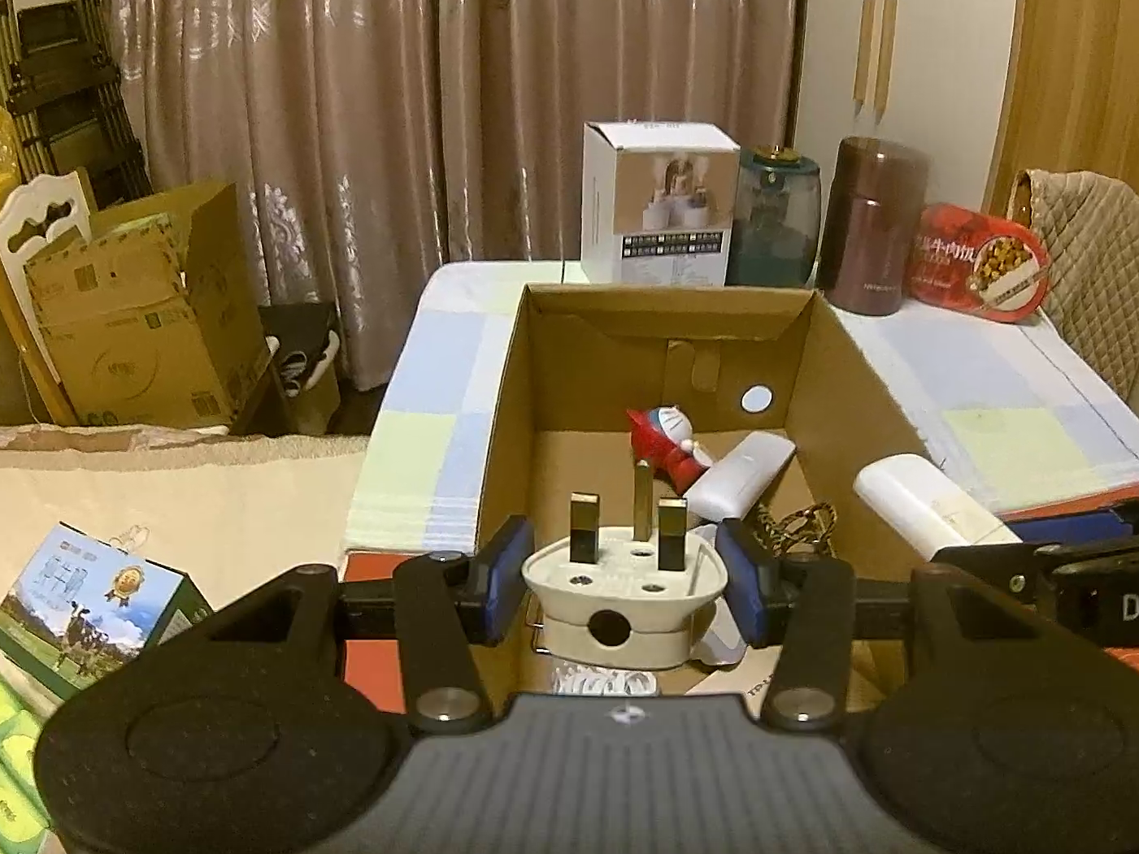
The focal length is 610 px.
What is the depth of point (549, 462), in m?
0.453
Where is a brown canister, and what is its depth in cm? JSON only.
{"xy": [875, 229], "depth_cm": 62.8}
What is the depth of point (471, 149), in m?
1.348
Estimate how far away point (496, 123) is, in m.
1.371
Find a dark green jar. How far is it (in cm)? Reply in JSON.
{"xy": [775, 212], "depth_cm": 62.4}
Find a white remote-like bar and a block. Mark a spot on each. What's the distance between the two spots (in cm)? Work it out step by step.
White remote-like bar: pixel (745, 466), depth ~ 39.9 cm
Block: pixel (926, 504), depth ~ 19.4 cm
Difference across the image ~ 3.0 cm
Depth difference = 39.9 - 19.4 = 20.5 cm
Straight-line distance = sqrt(difference across the image**2 + depth difference**2) = sqrt(3.0**2 + 20.5**2) = 20.7 cm
